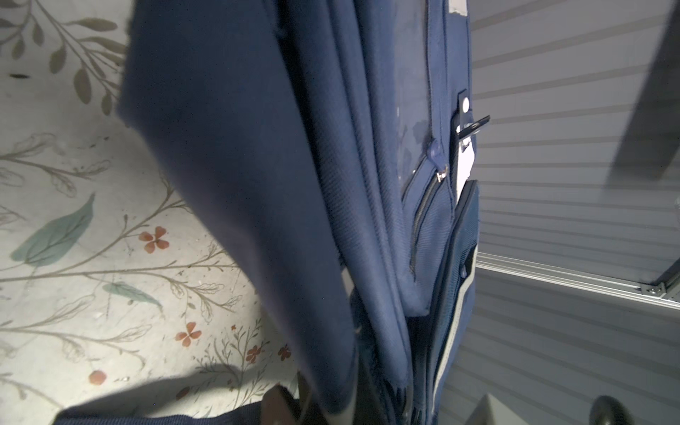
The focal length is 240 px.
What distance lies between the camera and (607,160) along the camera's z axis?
414 mm

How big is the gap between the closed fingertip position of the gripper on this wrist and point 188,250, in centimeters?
11.1

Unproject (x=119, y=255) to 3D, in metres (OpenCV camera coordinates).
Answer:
(-0.114, 0.022, 0.124)

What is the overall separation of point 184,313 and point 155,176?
0.081 meters

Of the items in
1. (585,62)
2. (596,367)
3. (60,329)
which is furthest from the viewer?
(596,367)

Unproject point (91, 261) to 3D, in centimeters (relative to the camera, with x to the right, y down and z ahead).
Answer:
(-12.1, 2.3, 11.6)

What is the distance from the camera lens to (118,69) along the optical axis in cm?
11.7

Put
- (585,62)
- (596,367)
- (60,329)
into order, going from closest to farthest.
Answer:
(60,329) → (585,62) → (596,367)

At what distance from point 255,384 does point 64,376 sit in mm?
120

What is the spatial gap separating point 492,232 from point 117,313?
82.0 cm

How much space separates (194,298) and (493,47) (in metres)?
0.491

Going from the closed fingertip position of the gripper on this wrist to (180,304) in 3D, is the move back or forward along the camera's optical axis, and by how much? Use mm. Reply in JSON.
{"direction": "forward", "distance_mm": 52}

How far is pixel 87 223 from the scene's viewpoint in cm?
11.4

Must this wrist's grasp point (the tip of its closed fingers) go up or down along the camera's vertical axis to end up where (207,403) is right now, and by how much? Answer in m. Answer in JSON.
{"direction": "down", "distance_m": 0.076}

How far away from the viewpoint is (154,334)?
0.138 metres

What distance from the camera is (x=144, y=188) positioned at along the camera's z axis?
0.423 feet

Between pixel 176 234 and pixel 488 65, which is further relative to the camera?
pixel 488 65

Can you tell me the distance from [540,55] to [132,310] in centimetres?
53.3

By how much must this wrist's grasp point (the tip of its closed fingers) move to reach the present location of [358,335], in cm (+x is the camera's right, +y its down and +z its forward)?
(0.8, -0.3, 0.2)

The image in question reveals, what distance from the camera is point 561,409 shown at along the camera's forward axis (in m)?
0.576

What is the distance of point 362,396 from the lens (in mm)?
64

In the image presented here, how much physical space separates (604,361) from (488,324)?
0.796 feet

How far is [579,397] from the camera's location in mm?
573

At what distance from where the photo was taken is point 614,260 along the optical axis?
0.581 metres

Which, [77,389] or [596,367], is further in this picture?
[596,367]

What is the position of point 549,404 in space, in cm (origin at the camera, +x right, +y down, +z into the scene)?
(52.2, 45.1, 58.9)

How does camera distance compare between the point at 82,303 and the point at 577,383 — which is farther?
the point at 577,383
